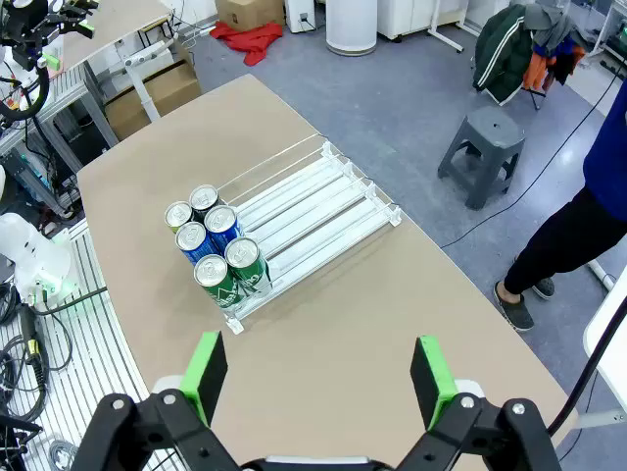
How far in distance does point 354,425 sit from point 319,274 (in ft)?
0.890

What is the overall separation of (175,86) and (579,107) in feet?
9.869

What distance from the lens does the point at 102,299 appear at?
78.5 centimetres

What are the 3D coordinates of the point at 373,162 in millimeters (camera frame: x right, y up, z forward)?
(338, 456, 1924)

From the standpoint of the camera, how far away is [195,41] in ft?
9.153

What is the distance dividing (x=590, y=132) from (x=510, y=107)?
0.720 meters

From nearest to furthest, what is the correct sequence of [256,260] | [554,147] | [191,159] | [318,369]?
[256,260], [318,369], [191,159], [554,147]

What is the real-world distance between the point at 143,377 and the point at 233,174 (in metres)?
0.470

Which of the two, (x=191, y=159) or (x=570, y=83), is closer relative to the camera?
(x=191, y=159)

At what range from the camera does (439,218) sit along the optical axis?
67.90 inches

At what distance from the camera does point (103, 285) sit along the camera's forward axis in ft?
2.629

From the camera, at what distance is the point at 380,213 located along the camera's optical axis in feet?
2.248

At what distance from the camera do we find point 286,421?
51.4 cm

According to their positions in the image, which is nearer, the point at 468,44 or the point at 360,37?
the point at 360,37

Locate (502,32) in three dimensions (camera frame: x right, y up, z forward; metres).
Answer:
(1.121, 1.252, 1.616)

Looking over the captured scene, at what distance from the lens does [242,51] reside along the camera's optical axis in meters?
2.597

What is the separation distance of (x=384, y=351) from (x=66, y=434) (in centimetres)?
78.0

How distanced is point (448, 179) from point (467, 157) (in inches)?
8.34

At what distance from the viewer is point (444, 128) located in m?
2.028

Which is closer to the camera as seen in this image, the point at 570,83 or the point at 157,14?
the point at 157,14

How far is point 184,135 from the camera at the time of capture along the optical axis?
2.796ft

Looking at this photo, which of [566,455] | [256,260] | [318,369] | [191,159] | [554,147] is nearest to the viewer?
[256,260]

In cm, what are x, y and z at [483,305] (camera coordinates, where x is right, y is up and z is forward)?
(30.7, -11.1, 58.0)
